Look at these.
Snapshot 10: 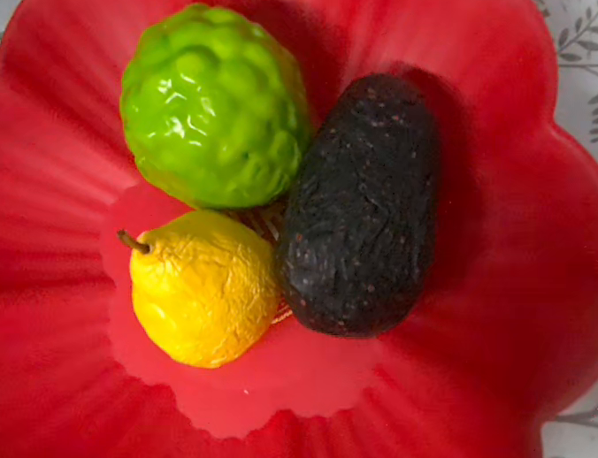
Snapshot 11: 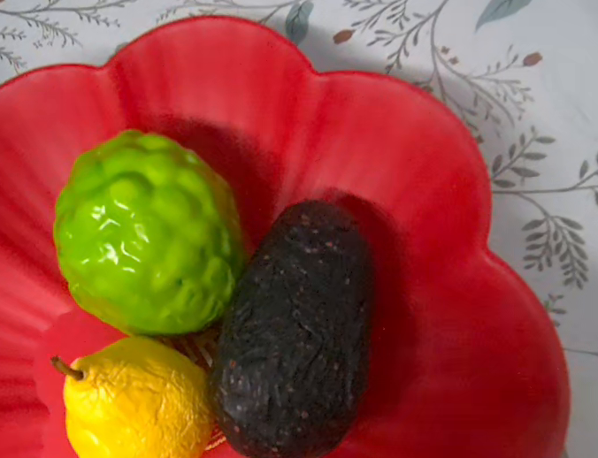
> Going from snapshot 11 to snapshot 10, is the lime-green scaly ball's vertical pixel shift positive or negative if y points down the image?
negative
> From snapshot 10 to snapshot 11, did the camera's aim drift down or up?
up
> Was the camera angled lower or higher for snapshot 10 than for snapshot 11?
lower
